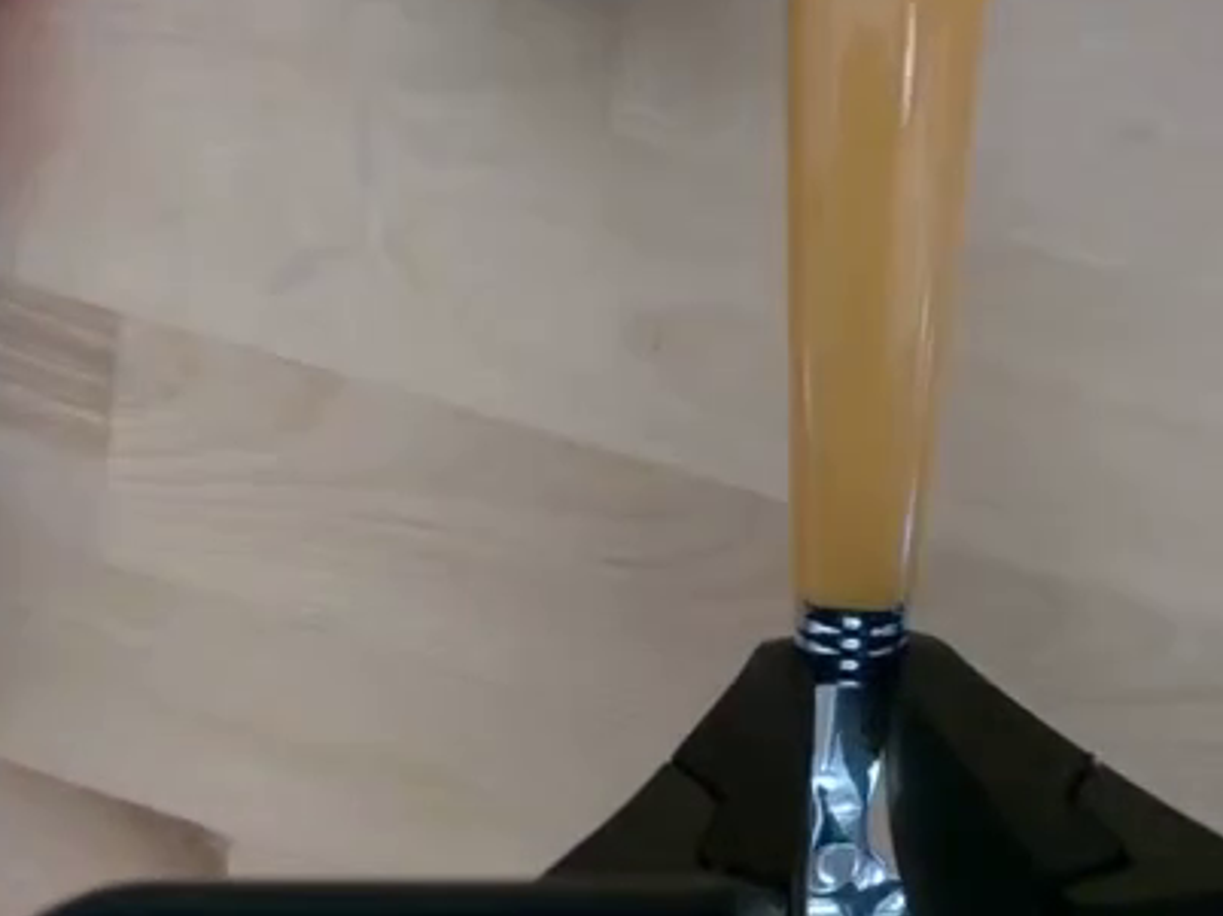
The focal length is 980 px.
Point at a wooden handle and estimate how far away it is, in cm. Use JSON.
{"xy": [883, 25], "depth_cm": 7.9}
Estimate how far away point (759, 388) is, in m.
0.157
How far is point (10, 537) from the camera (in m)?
0.181
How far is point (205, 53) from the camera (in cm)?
15.5
